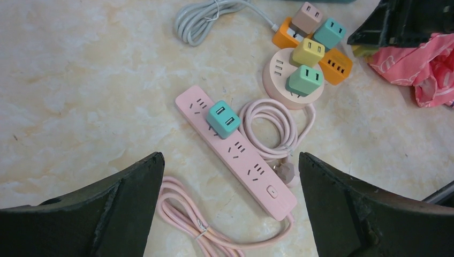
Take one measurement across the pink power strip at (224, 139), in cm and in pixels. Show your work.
Actual size ≈ 22.8 cm
Edge pixels: (184, 92), (288, 213)
Size in pixels = √((288 − 184)² + (213 − 92)²) = 160 px
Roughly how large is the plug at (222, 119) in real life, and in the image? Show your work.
Actual size ≈ 4.1 cm
Edge pixels: (212, 106), (233, 131)
Size in pixels = √((233 − 212)² + (131 − 106)²) = 33 px
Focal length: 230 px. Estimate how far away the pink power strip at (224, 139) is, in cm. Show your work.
Distance = focal length × actual size ÷ size in pixels = 230 × 22.8 ÷ 160 = 32.8 cm
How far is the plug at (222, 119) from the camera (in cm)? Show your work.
Distance = focal length × actual size ÷ size in pixels = 230 × 4.1 ÷ 33 = 28.6 cm
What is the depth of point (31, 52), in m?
0.322
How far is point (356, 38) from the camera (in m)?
0.412
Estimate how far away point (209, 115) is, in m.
0.297
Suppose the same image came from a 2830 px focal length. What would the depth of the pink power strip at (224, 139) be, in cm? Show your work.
Distance = focal length × actual size ÷ size in pixels = 2830 × 22.8 ÷ 160 = 403.3 cm
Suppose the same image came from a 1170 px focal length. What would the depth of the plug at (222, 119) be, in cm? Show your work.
Distance = focal length × actual size ÷ size in pixels = 1170 × 4.1 ÷ 33 = 145.4 cm
